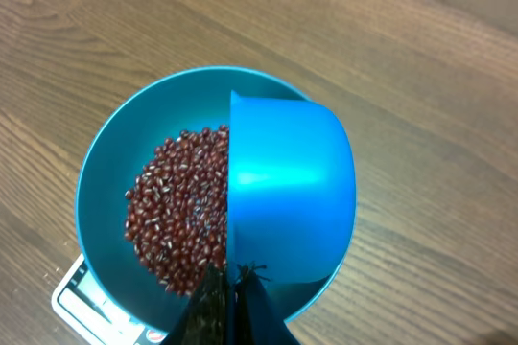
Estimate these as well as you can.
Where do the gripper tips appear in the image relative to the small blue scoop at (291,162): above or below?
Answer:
In the image, the gripper tips are below the small blue scoop at (291,162).
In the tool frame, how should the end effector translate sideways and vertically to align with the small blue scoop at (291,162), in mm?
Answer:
It's 18 mm right and 29 mm up in the gripper's frame.
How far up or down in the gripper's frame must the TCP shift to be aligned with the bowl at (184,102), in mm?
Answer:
In the end effector's frame, the vertical correction needed to align with the bowl at (184,102) is 23 mm up.
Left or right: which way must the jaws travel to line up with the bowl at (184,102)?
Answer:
Left, no doubt.
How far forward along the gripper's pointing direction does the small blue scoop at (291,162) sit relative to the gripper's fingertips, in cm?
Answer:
Still 2.7 cm.
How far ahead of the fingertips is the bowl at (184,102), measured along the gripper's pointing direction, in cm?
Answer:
Close to 15.5 cm.
